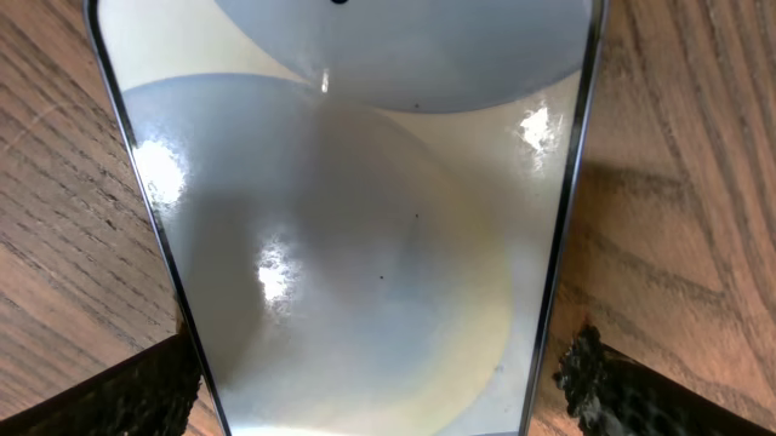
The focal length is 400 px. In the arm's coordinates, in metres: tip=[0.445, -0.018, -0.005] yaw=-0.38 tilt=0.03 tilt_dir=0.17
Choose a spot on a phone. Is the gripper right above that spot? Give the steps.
Phone: at (354, 131)
Spot straight below the gripper: (385, 357)
Offset right in the image: about -0.005 m
Offset up in the image: about 0.056 m
Image right, in the arm's axes = (cos(yaw), sin(yaw)) = (cos(-0.38), sin(-0.38)) = (0.929, -0.371)
Image up, in the arm's axes = (-sin(yaw), cos(yaw)) = (0.371, 0.929)
Move = offset right * image right + offset up * image up = -0.005 * (0.929, -0.371) + 0.056 * (0.371, 0.929) = (0.016, 0.054) m
Target = tip + move = (0.445, -0.018) + (0.016, 0.054) = (0.461, 0.036) m
Length of the move = sqrt(0.016^2 + 0.054^2) = 0.056 m
Lined up (within 0.02 m)? 0.056 >= 0.02, so no
